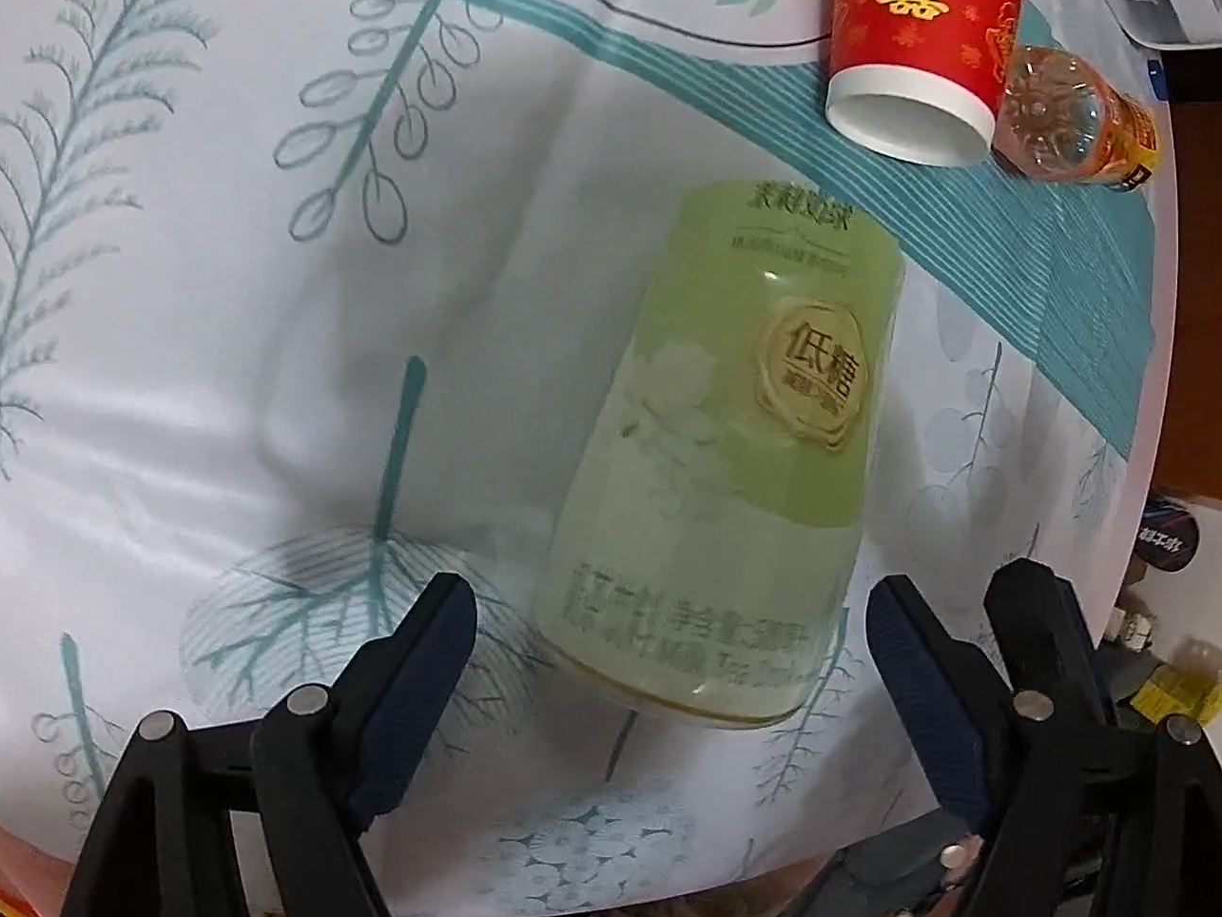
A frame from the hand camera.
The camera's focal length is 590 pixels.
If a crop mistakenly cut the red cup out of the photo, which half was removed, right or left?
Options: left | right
right
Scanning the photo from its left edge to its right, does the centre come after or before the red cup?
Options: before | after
before
